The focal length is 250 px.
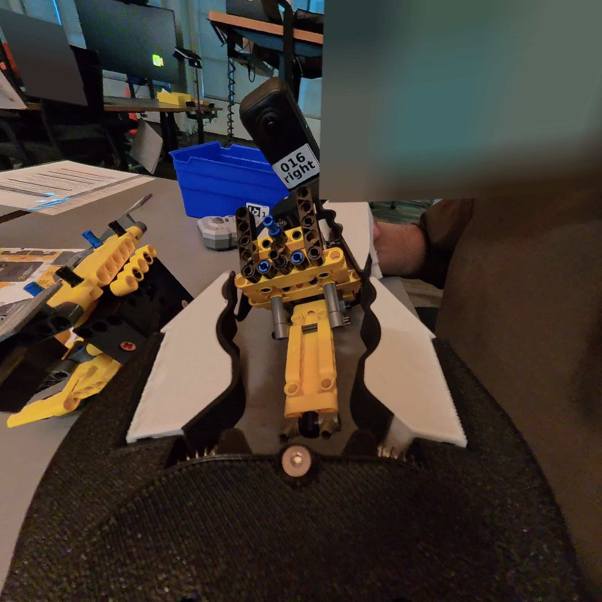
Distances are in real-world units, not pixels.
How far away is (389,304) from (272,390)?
0.142 m

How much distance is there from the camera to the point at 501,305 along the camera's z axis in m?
0.209

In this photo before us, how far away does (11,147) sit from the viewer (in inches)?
58.52

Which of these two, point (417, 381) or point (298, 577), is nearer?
point (298, 577)

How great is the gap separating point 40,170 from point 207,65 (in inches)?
242.86

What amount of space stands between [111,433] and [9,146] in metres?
2.391

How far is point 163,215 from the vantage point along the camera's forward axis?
45.4 centimetres

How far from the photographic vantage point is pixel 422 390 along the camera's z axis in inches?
2.80

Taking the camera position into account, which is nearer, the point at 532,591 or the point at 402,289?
the point at 532,591

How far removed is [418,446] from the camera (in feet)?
0.195

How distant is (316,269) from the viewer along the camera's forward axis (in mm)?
117

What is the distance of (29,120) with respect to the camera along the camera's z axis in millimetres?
1489

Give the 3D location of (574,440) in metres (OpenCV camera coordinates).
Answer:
(0.160, 0.082, 0.148)

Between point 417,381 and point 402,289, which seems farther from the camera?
point 402,289

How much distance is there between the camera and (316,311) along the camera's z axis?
0.431ft

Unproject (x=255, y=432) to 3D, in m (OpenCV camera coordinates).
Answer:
(-0.033, 0.095, 0.183)
